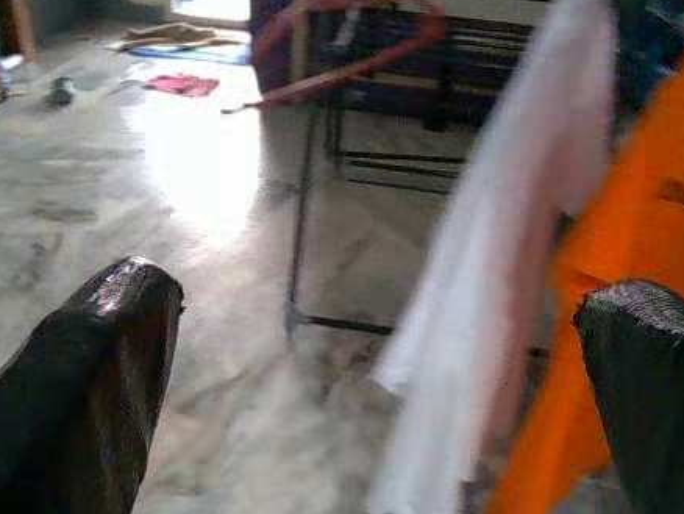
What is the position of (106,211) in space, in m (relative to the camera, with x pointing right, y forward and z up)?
(-0.507, 1.362, 0.096)

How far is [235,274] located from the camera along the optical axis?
1217mm

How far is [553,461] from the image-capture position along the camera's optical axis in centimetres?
61.2

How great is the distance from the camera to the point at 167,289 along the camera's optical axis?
95 millimetres

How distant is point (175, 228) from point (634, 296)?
1.297 meters

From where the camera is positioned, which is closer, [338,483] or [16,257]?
[338,483]

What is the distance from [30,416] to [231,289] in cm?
113.6

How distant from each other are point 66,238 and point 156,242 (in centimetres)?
18.2

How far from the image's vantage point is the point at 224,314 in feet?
3.685

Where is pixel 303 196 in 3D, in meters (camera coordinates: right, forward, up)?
(-0.063, 1.044, 0.098)

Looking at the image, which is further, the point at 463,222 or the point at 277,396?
the point at 277,396

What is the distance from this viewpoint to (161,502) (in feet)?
2.715

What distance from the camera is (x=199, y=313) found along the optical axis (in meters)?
1.123

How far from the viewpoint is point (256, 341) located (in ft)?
3.522

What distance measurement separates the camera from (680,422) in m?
0.077

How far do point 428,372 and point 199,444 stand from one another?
458mm

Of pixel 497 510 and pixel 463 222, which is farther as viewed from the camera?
pixel 497 510

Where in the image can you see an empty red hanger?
[345, 49]
